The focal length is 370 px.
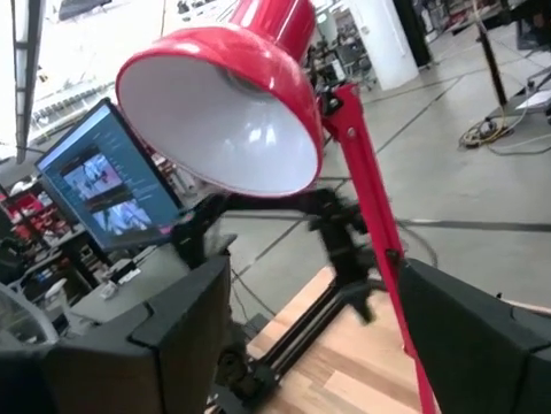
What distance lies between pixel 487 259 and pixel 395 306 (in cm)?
216.1

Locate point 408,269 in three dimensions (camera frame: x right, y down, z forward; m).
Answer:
(0.036, 0.017, 0.100)

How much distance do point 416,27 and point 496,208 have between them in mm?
4554

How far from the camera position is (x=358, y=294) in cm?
65.2

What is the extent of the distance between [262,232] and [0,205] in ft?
10.307

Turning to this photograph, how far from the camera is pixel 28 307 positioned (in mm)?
2851

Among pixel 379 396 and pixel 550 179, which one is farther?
pixel 550 179

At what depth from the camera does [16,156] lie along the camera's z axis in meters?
4.575

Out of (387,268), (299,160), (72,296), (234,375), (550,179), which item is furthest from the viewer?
(72,296)

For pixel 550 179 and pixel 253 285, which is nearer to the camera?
pixel 550 179

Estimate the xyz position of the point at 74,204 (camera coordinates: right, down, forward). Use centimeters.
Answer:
(-77.1, -1.1, 143.1)

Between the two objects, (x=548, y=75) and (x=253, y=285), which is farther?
(x=548, y=75)

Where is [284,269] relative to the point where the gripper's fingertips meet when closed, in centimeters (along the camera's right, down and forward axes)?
(6.5, 52.9, 315.1)

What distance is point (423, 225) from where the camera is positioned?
280.1cm

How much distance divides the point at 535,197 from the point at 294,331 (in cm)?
231.3

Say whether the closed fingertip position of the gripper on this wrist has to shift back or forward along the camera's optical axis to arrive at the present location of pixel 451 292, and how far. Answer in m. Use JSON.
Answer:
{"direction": "back", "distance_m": 0.028}

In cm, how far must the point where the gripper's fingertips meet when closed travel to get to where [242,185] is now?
16.1

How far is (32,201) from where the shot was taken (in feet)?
14.828

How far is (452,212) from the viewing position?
2.778 metres

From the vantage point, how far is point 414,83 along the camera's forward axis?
6.216 m

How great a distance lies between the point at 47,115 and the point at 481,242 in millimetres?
4788

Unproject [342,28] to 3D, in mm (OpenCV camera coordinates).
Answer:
(1090, -2886, 6003)

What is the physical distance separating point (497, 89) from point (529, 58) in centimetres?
96.9

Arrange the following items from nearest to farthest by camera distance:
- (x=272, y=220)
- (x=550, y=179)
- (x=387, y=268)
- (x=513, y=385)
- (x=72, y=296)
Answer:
(x=513, y=385) → (x=387, y=268) → (x=550, y=179) → (x=72, y=296) → (x=272, y=220)

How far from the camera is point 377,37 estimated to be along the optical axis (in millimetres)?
5950

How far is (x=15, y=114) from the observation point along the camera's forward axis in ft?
13.773

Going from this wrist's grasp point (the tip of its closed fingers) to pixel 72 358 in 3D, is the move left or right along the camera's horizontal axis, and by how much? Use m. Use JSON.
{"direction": "left", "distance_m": 0.033}
